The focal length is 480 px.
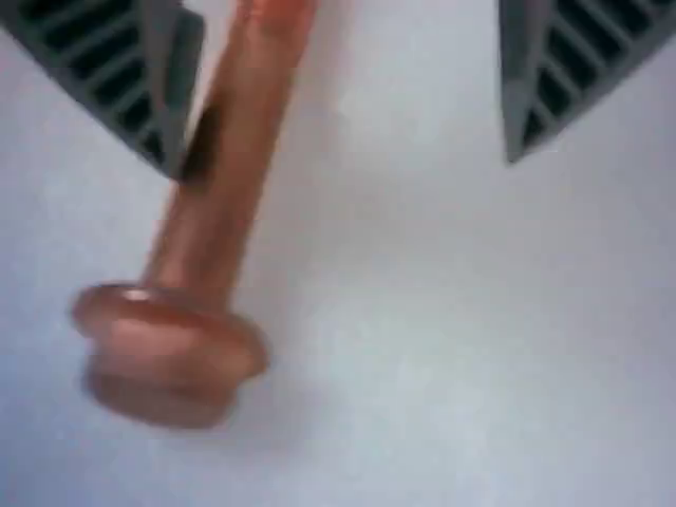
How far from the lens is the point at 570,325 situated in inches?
7.10

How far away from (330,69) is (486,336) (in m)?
0.114

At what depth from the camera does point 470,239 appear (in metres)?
0.173

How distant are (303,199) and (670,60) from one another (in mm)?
127

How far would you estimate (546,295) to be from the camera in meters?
0.177

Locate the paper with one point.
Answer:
(444, 358)

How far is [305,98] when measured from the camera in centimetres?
16.2

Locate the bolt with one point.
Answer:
(211, 244)

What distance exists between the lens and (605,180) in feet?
0.538

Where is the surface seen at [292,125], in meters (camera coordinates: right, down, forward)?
(-0.016, -0.044, 0.165)

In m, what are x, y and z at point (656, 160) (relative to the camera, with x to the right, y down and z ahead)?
(0.107, -0.031, 0.161)

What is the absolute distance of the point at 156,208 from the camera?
17.7 cm

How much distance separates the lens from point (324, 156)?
168mm

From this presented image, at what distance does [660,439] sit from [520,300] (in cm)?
8.6

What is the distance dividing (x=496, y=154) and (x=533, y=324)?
2.62 inches

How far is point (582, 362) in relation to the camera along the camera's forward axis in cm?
18.4
